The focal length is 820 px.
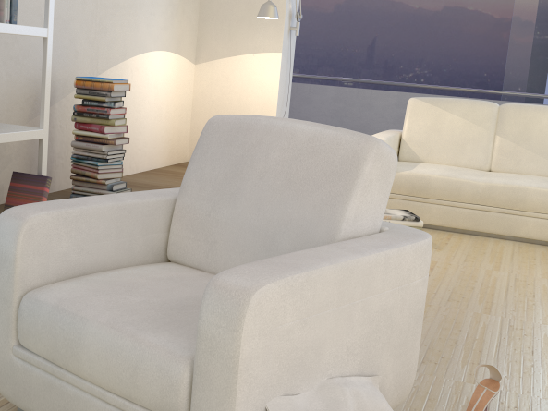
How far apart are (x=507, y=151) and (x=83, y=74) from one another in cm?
299

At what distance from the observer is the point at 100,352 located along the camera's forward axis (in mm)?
1941

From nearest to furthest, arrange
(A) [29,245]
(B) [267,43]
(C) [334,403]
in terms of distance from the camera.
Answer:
(C) [334,403] < (A) [29,245] < (B) [267,43]

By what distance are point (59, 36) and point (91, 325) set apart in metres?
2.98

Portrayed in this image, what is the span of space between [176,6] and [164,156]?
3.69 ft

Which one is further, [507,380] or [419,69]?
[419,69]

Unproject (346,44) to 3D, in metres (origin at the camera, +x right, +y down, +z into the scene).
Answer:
(1.17, -2.63, 13.49)

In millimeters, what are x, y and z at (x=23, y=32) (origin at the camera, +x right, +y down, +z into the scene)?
(-1086, -751, 3470)

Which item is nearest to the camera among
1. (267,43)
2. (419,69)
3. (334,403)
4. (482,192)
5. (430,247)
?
(334,403)

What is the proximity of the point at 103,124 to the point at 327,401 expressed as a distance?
2838 millimetres

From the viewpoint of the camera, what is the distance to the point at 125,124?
4.54 meters

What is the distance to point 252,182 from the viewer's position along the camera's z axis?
2.40 m

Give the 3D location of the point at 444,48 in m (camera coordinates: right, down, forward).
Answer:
(2.89, -2.67, 14.21)

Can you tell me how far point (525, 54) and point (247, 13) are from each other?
3273 millimetres

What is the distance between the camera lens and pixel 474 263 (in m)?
4.68

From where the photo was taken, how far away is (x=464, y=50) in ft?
47.1

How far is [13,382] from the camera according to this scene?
7.19 feet

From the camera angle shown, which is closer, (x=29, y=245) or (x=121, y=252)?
(x=29, y=245)

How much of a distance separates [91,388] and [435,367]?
143 centimetres

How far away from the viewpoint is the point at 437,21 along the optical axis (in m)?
14.1

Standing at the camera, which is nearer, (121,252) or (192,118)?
(121,252)

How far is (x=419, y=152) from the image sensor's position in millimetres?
6054

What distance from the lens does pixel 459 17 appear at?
559 inches
